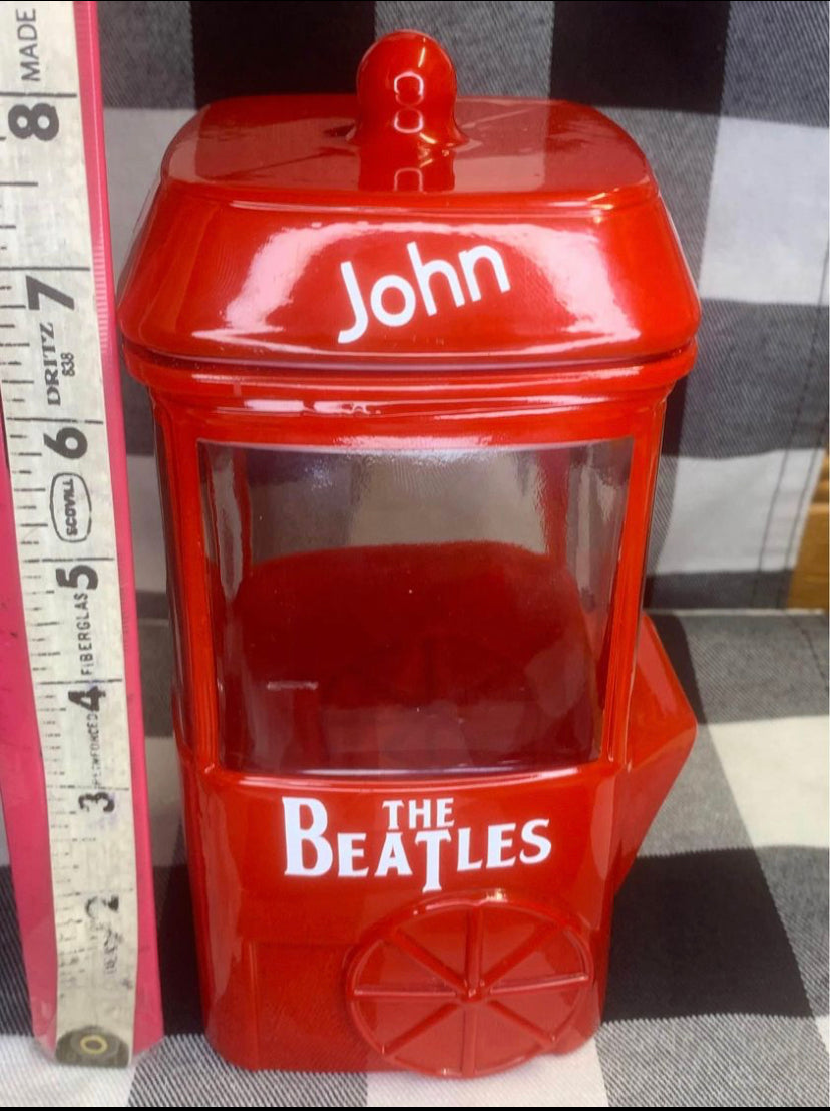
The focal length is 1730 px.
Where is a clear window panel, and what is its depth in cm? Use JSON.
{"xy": [413, 607], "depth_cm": 38.7}
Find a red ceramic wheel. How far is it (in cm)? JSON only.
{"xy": [467, 985], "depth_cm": 36.0}
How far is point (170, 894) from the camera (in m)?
0.411
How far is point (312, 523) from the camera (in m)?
0.366
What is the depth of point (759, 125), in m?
0.445
